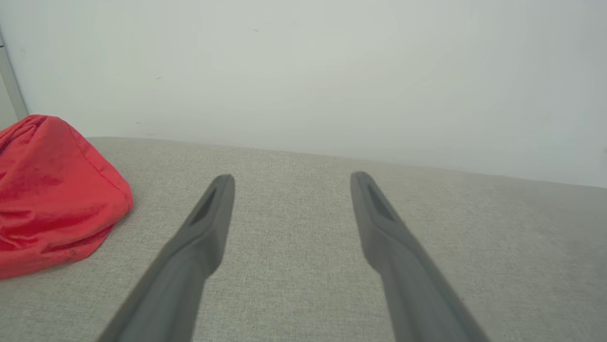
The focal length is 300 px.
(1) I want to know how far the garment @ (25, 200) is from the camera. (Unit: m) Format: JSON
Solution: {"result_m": 0.258}
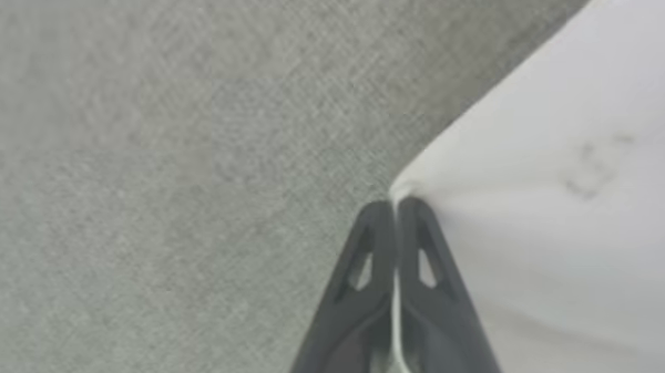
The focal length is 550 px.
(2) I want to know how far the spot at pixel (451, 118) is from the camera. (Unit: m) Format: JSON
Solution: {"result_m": 0.123}
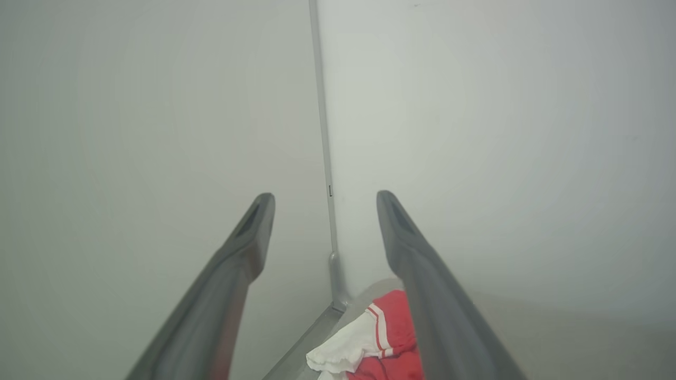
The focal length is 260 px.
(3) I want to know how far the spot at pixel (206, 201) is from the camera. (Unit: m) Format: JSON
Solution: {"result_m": 0.487}
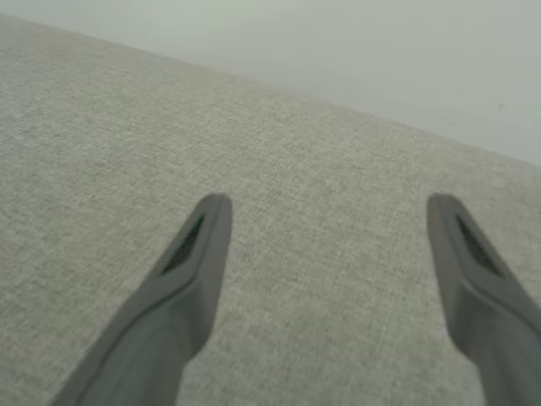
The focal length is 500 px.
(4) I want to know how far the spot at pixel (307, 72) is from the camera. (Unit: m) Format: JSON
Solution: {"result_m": 0.511}
